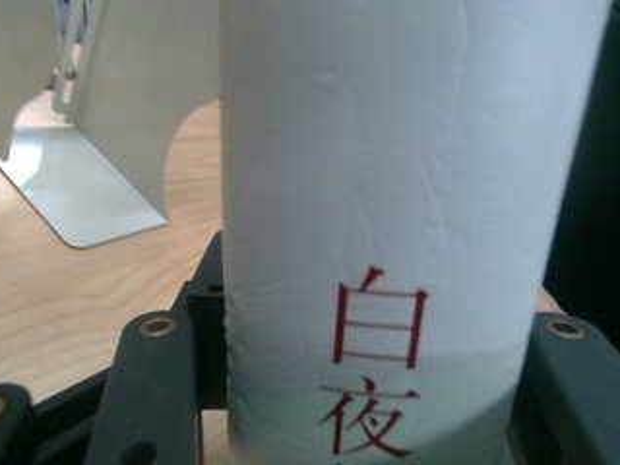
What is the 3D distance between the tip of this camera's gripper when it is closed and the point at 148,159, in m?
0.263

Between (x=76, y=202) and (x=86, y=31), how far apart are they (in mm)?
140

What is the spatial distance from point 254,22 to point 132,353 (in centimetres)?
5.3

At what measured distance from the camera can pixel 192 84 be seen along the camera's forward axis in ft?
0.970

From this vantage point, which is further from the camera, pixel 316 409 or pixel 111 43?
pixel 111 43

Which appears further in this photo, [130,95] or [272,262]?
[130,95]

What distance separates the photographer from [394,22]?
0.047 meters

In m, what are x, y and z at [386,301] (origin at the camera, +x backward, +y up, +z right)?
(-0.058, -0.009, 0.010)

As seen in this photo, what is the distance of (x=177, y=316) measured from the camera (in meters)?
0.076

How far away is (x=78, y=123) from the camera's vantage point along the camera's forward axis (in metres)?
0.360

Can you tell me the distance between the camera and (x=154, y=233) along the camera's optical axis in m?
0.324

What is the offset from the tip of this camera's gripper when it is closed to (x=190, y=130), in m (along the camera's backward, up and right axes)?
(-0.371, 0.126, -0.144)

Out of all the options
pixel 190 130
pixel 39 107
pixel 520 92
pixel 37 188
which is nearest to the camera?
pixel 520 92

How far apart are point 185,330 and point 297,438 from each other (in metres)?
0.026

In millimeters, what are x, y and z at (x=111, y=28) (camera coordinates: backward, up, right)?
(-314, 157, -153)

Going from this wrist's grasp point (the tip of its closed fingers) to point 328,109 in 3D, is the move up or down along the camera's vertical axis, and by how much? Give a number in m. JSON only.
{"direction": "up", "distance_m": 0.022}

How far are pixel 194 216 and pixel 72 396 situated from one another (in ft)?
1.029

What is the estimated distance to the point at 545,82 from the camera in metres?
0.050

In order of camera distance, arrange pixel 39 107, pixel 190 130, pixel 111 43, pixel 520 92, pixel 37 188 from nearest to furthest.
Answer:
pixel 520 92, pixel 37 188, pixel 111 43, pixel 39 107, pixel 190 130

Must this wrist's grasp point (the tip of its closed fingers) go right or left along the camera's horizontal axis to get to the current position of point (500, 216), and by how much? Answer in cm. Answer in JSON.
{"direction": "right", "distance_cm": 2.1}

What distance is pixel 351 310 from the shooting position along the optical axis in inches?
2.32

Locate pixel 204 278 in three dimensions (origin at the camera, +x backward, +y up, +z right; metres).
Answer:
(-0.083, -0.009, -0.021)

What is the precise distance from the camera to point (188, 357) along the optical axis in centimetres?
6.7

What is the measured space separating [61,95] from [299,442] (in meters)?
0.384

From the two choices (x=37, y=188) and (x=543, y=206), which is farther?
(x=37, y=188)

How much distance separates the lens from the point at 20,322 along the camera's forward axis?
0.708 ft
